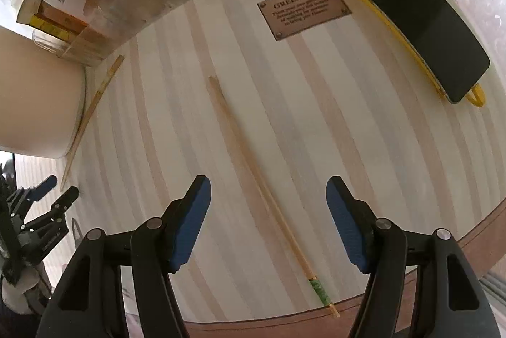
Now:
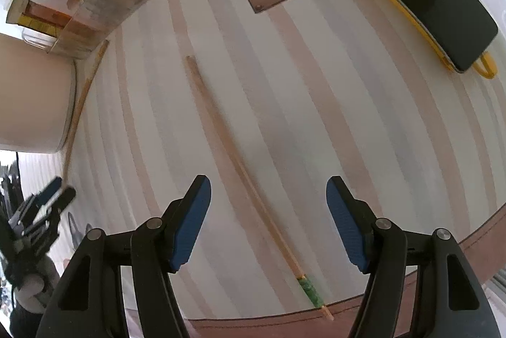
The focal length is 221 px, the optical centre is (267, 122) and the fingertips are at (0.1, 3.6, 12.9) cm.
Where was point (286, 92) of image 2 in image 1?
[304, 117]
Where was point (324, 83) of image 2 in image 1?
[337, 110]
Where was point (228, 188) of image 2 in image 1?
[249, 200]
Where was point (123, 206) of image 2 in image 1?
[136, 214]
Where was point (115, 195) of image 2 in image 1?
[128, 202]
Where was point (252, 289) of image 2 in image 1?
[266, 291]
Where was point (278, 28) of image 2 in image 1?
[297, 56]
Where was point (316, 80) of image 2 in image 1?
[330, 107]
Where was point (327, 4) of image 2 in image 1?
[341, 36]
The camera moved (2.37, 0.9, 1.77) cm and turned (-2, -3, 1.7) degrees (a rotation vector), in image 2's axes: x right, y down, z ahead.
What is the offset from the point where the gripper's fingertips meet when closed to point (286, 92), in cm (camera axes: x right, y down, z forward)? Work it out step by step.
Same point in image 1: (304, 117)
Lens distortion: small
Corrected for the turn = (304, 117) rotated by (2, 3, -1.7) degrees = (316, 108)
Shift in x = 316 - 286 = 30 px
Pixels from centre = 316 - 267 = 49 px
Depth = (focal length × move right - pixels from centre × move ahead) / shift = (221 × 2.37 - 49 × 1.77) / 30 = (523.77 - 86.73) / 30 = 437.04 / 30 = 14.6 cm
Right of the camera = (x - centre x) × depth / focal length = (286 - 267) × 14.6 / 221 = 1.3 cm
Down from the camera = (y - centre y) × depth / focal length = (92 - 122) × 14.6 / 221 = -2.0 cm
From the fingertips = (right, down, depth) - fingertips = (1.3, -2.0, 14.6) - (0.1, 3.6, 12.9) = (1.2, -5.6, 1.7) cm
Would the fingertips close on that exact spot? no
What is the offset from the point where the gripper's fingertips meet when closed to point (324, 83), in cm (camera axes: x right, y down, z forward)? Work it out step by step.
Same point in image 1: (337, 110)
Lens distortion: small
Corrected for the turn = (337, 110) rotated by (2, 3, -1.7) degrees = (350, 100)
Shift in x = 350 - 324 = 26 px
Pixels from centre = 350 - 267 = 83 px
Depth = (focal length × move right - pixels from centre × move ahead) / shift = (221 × 2.37 - 83 × 1.77) / 26 = (523.77 - 146.91) / 26 = 376.86 / 26 = 14.5 cm
Right of the camera ≈ 3.9 cm
Down from the camera ≈ -2.7 cm
From the fingertips = (right, down, depth) - fingertips = (3.9, -2.7, 14.5) - (0.1, 3.6, 12.9) = (3.8, -6.3, 1.6) cm
Would the fingertips close on that exact spot? no
